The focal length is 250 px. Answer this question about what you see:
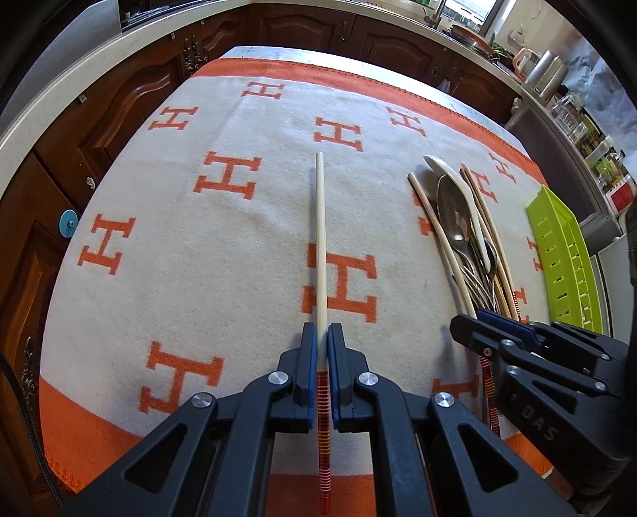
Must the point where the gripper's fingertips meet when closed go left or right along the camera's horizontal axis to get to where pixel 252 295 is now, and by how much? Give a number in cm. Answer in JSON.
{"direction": "left", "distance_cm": 3.7}

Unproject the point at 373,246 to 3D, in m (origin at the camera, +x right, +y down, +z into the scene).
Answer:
(0.039, -0.016, 0.166)

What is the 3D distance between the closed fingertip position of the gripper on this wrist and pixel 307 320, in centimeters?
1.1

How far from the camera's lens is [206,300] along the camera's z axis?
132 mm

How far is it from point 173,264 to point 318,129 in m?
0.175

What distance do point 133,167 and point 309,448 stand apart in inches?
9.90

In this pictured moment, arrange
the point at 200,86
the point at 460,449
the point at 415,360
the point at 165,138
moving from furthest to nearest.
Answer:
the point at 200,86 → the point at 165,138 → the point at 415,360 → the point at 460,449

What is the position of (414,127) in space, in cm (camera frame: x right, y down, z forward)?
(12.0, -17.4, 24.5)

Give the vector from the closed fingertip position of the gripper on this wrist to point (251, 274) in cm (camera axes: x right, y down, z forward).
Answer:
(-3.9, -3.2, 1.3)

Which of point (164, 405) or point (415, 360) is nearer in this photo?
point (164, 405)

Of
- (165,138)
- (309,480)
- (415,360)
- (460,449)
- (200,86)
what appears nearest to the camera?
(460,449)

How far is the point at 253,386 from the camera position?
0.246 ft

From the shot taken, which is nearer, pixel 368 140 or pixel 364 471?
pixel 364 471

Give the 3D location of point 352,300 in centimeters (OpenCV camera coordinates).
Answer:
(2.2, 1.8, 14.8)

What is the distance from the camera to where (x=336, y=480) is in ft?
0.338

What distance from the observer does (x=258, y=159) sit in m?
0.179

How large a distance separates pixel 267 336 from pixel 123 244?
0.122m

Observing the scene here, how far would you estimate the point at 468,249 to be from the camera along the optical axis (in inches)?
6.89

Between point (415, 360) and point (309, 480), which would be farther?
point (415, 360)

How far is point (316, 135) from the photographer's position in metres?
0.202

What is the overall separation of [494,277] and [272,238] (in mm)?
180

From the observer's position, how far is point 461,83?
62.2 cm

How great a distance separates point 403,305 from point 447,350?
47mm

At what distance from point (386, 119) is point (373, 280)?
204 mm

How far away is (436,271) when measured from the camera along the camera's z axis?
0.551ft

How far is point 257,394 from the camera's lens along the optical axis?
0.071 m

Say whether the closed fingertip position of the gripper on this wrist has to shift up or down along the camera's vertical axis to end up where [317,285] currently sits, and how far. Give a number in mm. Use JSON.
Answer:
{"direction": "up", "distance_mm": 25}
